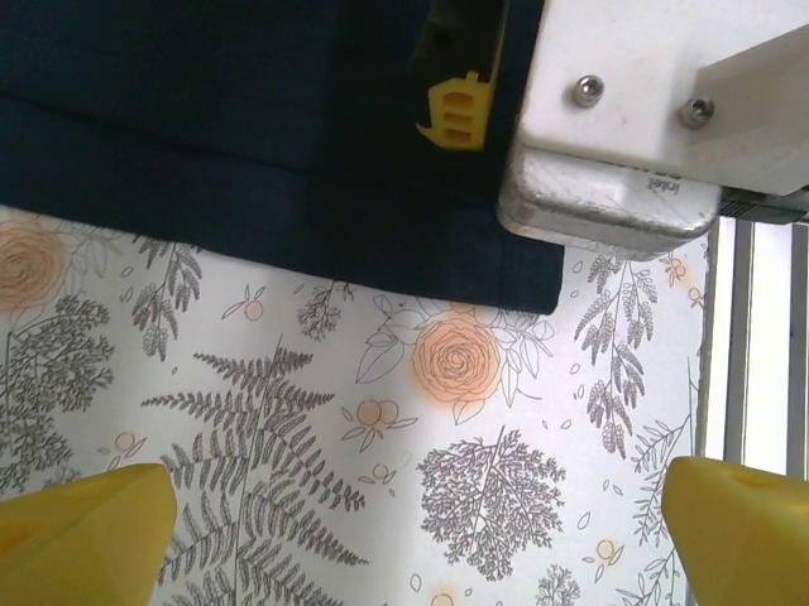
Hey, is the navy cloth at x=243, y=129 within 10 centimeters of your fingertips right now? Return JSON.
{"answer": false}
